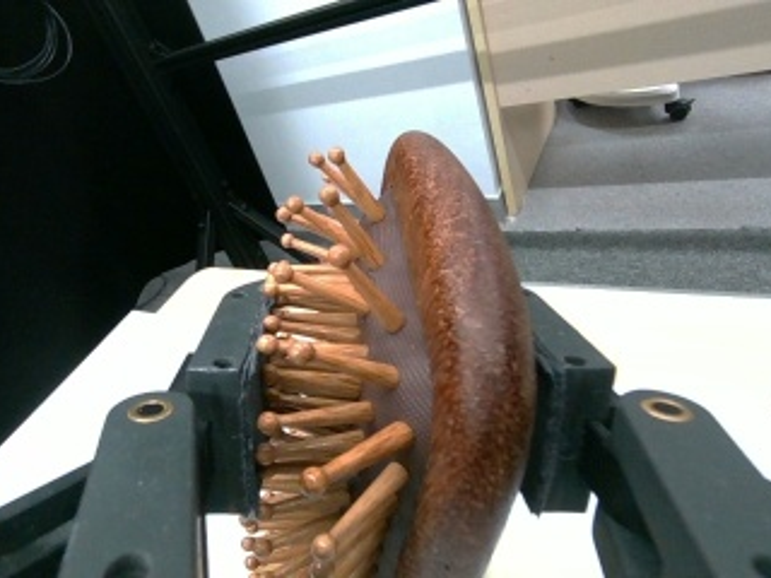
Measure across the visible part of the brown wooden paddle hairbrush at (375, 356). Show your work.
Actual size ≈ 4.3 cm
Opposite edges: (258, 348), (532, 367)
Apparent size = sqrt((532 - 258)^2 + (367 - 348)^2) = 275 px
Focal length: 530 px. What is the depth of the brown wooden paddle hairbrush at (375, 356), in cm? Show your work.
Distance from the camera = focal length * actual size / apparent size = 530 * 4.3 / 275 = 8.3 cm
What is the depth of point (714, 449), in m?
0.07
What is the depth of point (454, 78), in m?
1.26
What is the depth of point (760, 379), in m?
0.28
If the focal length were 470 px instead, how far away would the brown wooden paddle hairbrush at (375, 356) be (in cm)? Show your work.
Distance from the camera = focal length * actual size / apparent size = 470 * 4.3 / 275 = 7.3 cm
